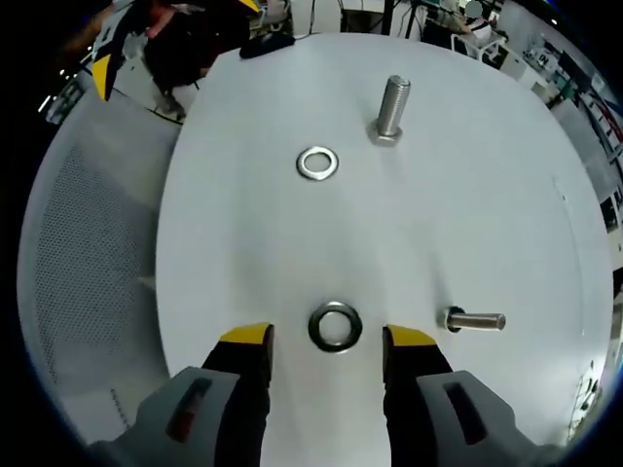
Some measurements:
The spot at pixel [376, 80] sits 8.2 in from the camera.
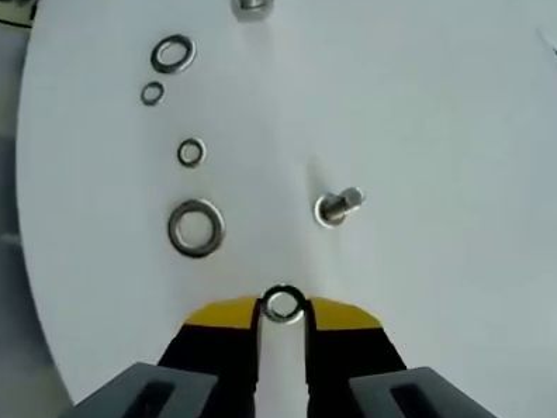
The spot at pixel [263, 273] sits 6.8 in from the camera.
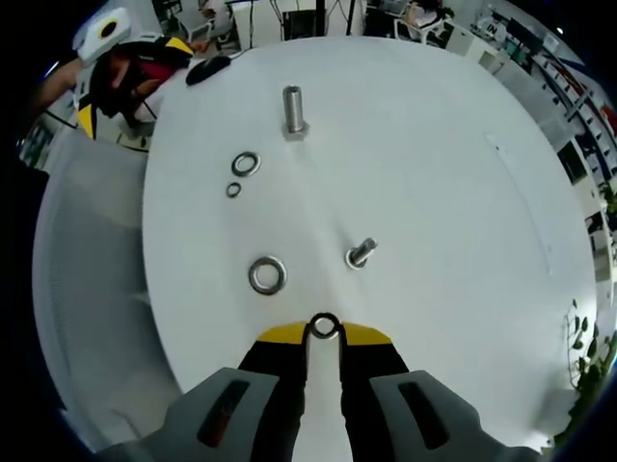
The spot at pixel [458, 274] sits 7.0 in from the camera.
